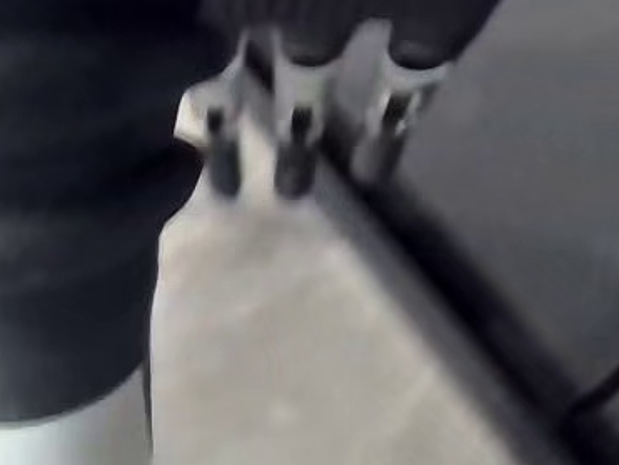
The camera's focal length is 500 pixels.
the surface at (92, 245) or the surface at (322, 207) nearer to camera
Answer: The surface at (92, 245)
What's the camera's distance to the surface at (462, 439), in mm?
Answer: 138 millimeters
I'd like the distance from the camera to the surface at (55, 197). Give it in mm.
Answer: 48 millimeters
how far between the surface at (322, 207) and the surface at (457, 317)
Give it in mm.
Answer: 54 millimeters
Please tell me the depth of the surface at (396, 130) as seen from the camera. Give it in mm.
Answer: 139 millimeters
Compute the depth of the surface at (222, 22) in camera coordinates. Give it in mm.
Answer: 63 millimeters
